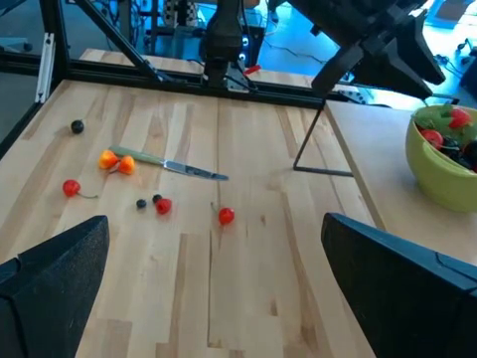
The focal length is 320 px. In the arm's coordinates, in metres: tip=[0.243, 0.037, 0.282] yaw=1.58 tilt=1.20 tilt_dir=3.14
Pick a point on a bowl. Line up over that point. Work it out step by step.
Bowl: at (463, 190)
Going straight down, the gripper lands: below the image
Offset right in the image ≈ 0.248 m
Offset up in the image ≈ 0.149 m
Image right, in the arm's axes = (cos(yaw), sin(yaw)) = (cos(1.58), sin(1.58)) = (-0.009, 1.000)
Image up, in the arm's axes = (-sin(yaw), cos(yaw)) = (-1.000, -0.009)
Move = offset right * image right + offset up * image up = 0.248 * (-0.009, 1.000) + 0.149 * (-1.000, -0.009) = (-0.151, 0.247) m
Target = tip + move = (0.243, 0.037) + (-0.151, 0.247) = (0.092, 0.284) m
Length of the move = sqrt((-0.151)^2 + 0.247^2) = 0.289 m
Already lined up (within 0.02 m)? 0.289 >= 0.02, so no
